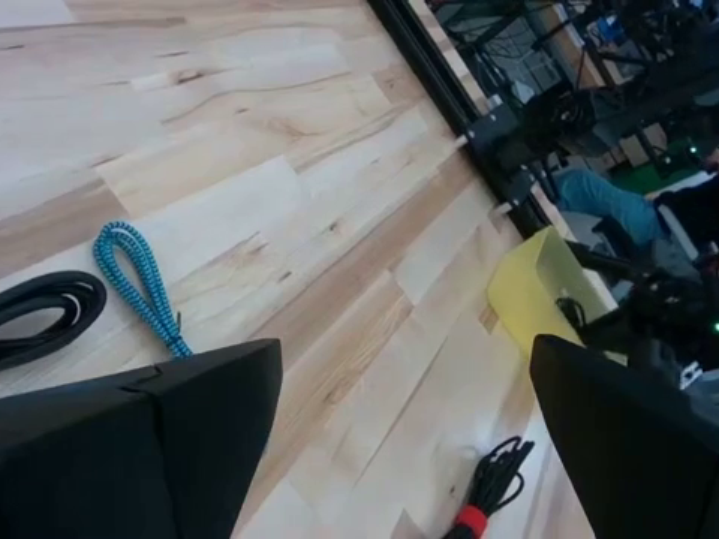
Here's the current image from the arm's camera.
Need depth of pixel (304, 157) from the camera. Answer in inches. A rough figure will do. ~17in
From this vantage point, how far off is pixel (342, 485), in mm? ~319mm
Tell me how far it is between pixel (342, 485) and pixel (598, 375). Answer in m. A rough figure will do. ~0.27m
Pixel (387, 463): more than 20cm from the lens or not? yes
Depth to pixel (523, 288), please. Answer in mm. ~517mm
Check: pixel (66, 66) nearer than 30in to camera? yes
